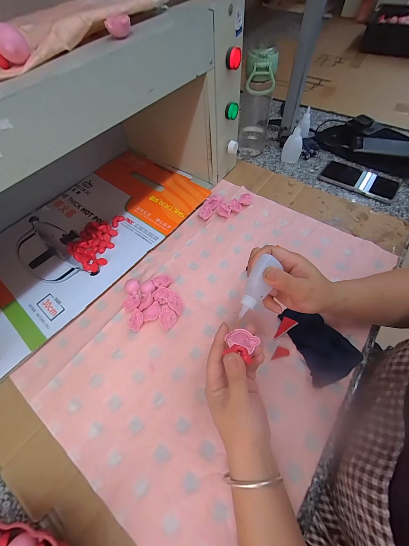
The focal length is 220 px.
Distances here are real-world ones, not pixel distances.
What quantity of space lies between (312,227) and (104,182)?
0.492m

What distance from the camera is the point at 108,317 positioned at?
0.373 meters

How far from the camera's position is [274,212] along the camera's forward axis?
1.584ft

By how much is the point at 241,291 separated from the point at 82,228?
0.357m

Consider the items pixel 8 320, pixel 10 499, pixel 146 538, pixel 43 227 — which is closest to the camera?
pixel 146 538

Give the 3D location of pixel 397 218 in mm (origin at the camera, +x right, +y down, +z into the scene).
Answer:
(395, -113, 458)

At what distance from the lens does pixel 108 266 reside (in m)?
0.416

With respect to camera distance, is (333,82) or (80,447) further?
(333,82)

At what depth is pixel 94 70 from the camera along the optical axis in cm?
23.5

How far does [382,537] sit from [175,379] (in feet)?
0.784

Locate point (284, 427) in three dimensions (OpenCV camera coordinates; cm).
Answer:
(10.2, 19.8, 28.6)

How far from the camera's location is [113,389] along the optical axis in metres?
0.322

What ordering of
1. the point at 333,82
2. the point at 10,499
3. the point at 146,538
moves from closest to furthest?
1. the point at 146,538
2. the point at 10,499
3. the point at 333,82

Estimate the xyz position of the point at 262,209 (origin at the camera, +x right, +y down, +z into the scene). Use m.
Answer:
(0.127, -0.138, 0.488)

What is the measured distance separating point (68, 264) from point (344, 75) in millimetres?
1045

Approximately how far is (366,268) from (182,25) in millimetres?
467

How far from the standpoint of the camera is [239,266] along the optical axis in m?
0.421

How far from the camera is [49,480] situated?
0.274 metres

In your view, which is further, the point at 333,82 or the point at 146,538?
the point at 333,82

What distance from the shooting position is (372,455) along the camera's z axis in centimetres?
21.7

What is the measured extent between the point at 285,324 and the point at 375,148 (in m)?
0.514

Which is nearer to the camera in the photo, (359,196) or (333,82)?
(359,196)

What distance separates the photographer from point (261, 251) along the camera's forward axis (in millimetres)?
264
